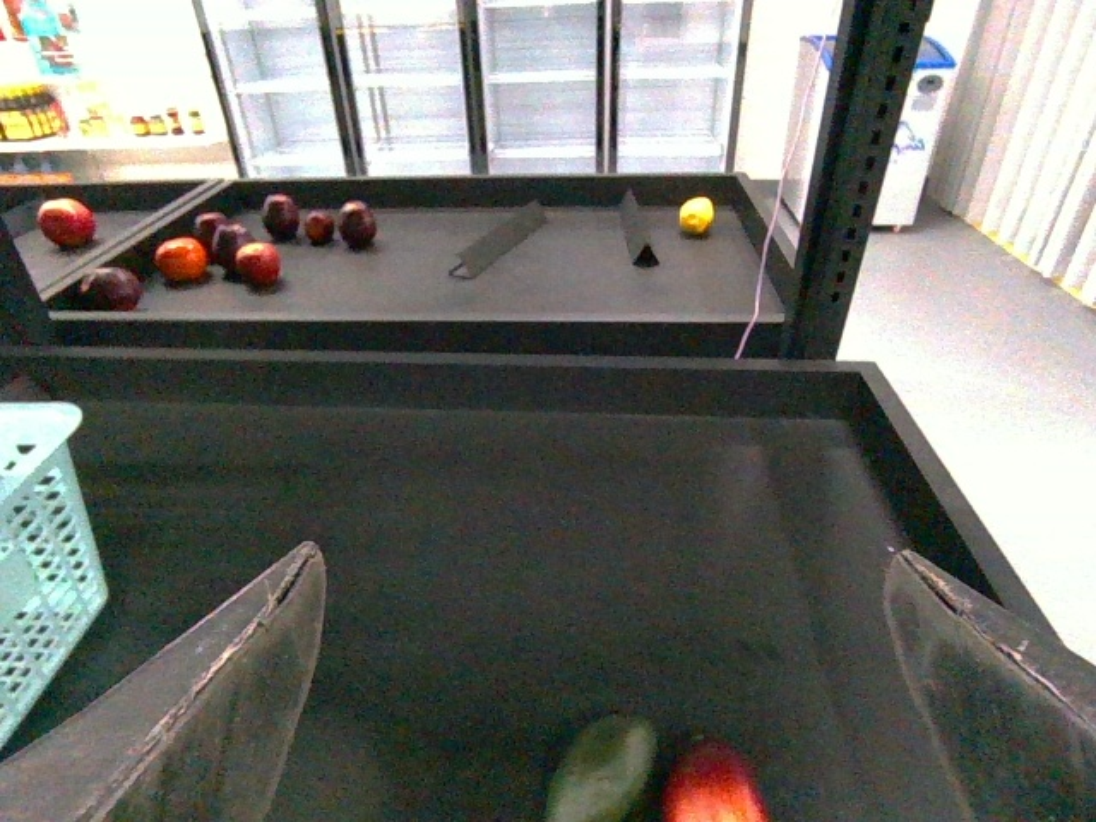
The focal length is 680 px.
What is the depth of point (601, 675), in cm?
54.0
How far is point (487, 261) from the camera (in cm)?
127.0
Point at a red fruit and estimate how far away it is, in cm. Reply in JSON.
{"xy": [713, 786], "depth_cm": 41.7}
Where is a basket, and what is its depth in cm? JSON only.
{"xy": [52, 572], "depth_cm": 51.7}
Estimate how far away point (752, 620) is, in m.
0.587
